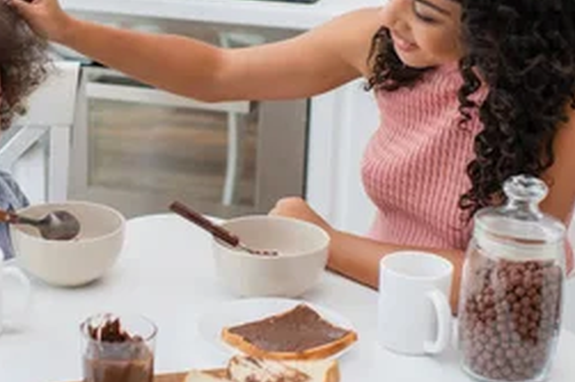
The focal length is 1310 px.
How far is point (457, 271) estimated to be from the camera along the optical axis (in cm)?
157

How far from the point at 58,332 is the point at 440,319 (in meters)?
0.41

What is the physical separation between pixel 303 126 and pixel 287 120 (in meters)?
0.04

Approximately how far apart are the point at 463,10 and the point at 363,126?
1.22 meters

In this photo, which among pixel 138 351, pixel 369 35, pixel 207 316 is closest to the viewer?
pixel 138 351

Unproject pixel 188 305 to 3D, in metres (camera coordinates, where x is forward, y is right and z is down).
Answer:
(1.52, -0.11, 0.13)

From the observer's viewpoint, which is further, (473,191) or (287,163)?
(287,163)

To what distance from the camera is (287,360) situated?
1.36m

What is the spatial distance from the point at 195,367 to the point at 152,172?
1535mm

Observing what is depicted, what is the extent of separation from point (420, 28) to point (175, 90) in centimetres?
53

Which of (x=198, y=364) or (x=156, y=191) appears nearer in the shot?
(x=198, y=364)

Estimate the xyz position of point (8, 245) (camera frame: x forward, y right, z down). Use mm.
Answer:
(1750, -376, 74)

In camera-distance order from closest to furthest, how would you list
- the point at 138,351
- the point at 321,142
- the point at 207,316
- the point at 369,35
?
the point at 138,351
the point at 207,316
the point at 369,35
the point at 321,142

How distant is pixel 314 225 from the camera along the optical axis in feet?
5.33

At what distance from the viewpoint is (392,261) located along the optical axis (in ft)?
4.78

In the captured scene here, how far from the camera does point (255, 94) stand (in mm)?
2019

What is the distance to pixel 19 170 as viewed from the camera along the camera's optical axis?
10.1 feet

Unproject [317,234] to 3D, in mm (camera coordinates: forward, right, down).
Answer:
(1597, 36, 53)

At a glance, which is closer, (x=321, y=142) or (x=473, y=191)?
(x=473, y=191)

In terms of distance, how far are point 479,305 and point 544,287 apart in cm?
7

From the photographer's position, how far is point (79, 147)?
9.43 feet

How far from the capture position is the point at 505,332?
133 cm

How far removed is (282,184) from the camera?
2.80m
